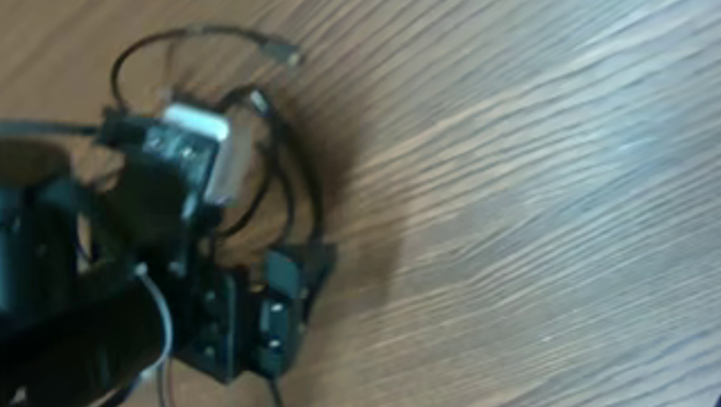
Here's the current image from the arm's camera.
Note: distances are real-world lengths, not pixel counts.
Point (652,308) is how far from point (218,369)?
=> 9.2 inches
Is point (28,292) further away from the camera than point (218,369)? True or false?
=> False
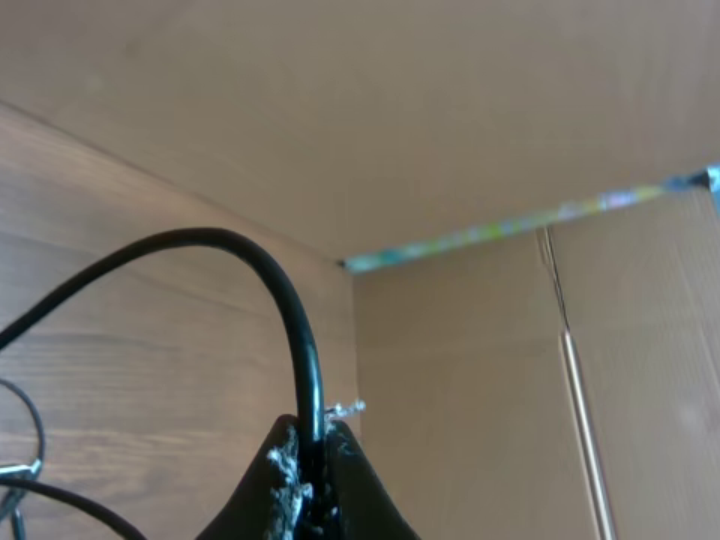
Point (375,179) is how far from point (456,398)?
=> 18.7 inches
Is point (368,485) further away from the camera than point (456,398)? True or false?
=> False
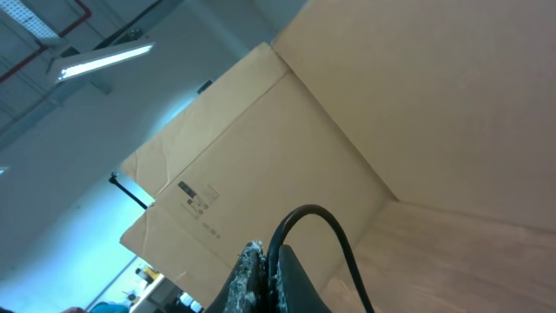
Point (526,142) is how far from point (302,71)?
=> 24.1 inches
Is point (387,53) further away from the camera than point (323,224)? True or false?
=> False
